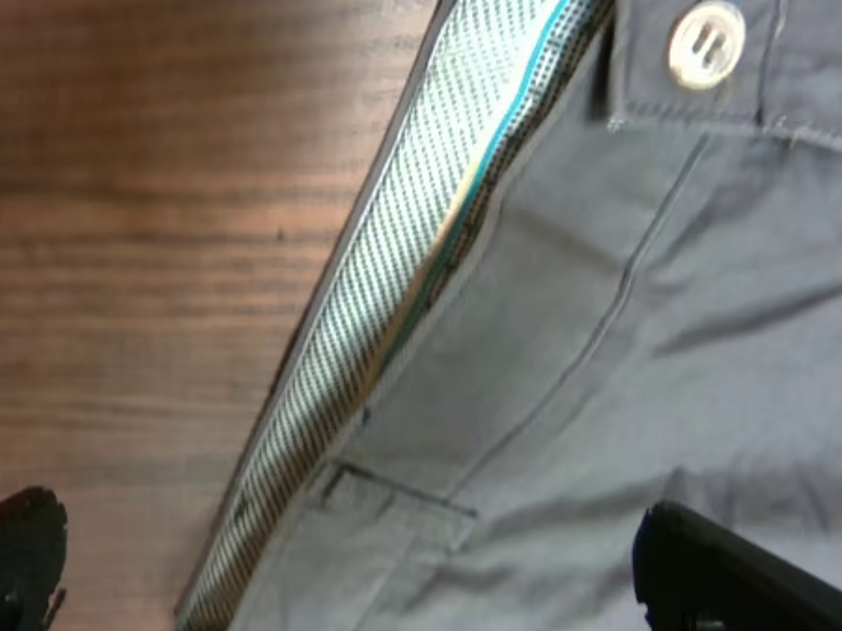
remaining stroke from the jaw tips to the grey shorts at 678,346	5.0 centimetres
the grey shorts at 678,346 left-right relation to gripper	Right
